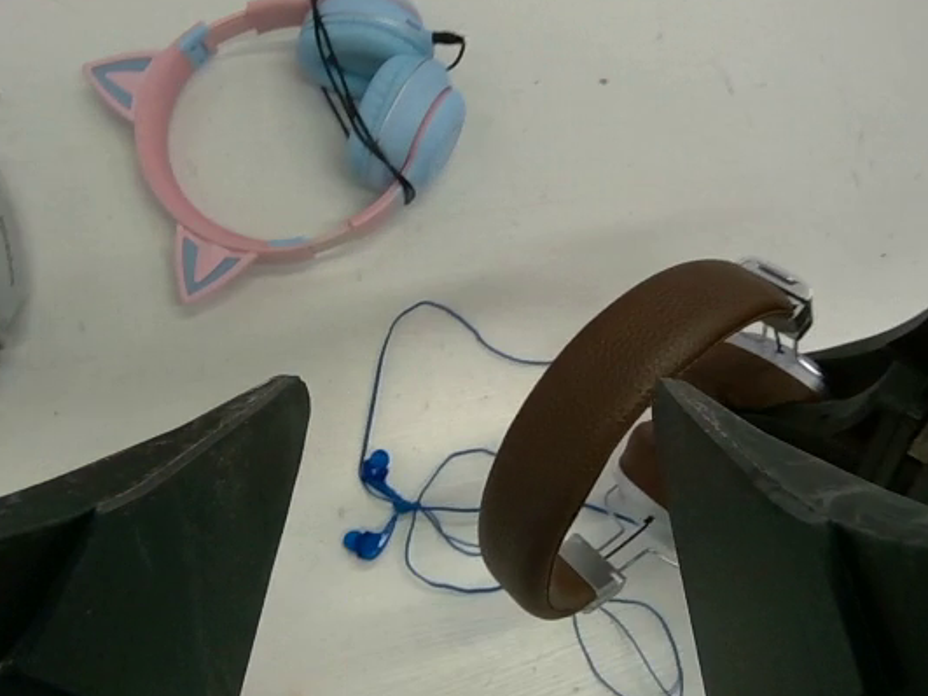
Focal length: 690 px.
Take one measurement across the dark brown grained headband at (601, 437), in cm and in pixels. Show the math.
Actual span ≈ 13.7 cm
Edges: (502, 583), (722, 261)
Span in pixels = √((722 − 502)² + (583 − 261)²) = 390 px
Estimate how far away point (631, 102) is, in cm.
54.5
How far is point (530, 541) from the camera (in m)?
0.223
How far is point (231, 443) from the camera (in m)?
0.109
